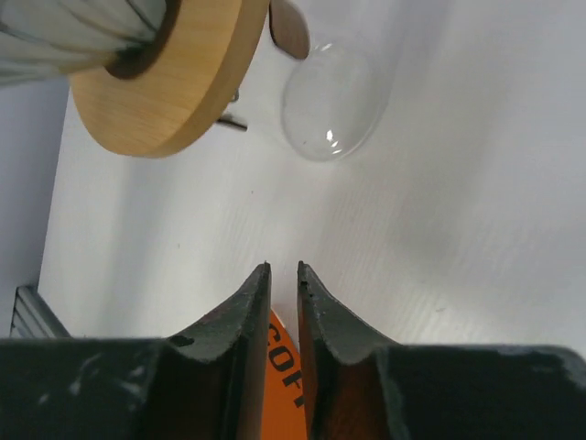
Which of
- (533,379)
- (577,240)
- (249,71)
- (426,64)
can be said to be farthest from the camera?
(249,71)

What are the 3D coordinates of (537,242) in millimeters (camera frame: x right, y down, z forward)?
(125, 10, 181)

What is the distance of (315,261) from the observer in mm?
260

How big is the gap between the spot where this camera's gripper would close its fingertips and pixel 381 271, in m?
0.102

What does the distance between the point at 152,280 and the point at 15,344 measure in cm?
36.9

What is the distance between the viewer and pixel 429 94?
0.211 metres

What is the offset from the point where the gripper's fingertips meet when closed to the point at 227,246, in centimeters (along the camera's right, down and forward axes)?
(-5.3, 0.0, 16.3)

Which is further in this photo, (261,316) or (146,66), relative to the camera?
(146,66)

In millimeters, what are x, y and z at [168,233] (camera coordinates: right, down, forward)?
(-126, 10, 361)

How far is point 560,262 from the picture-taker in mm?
176

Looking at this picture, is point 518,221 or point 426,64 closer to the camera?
point 518,221

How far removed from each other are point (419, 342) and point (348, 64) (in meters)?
0.186

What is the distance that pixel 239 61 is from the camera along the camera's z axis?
0.368 ft

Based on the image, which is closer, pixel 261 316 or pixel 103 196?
pixel 261 316

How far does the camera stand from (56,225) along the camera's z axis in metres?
0.517

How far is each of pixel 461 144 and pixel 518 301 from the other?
3.54 inches

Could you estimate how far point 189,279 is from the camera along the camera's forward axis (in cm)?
34.3

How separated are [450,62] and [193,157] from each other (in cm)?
22.8

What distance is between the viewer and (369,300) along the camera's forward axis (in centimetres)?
23.6

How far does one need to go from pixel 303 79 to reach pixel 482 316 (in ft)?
0.644

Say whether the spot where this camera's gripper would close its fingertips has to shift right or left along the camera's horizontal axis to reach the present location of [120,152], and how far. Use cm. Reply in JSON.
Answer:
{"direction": "left", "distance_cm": 6.6}

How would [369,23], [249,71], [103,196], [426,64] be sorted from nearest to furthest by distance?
[426,64]
[369,23]
[249,71]
[103,196]

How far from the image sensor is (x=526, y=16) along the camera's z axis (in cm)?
18.3

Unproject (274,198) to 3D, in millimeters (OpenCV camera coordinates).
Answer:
(-15, -19, 281)

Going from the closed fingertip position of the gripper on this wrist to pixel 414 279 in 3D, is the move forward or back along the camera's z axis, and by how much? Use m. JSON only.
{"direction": "forward", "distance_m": 0.070}

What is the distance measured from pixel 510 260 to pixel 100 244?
434 mm

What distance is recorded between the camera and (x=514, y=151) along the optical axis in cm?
18.7
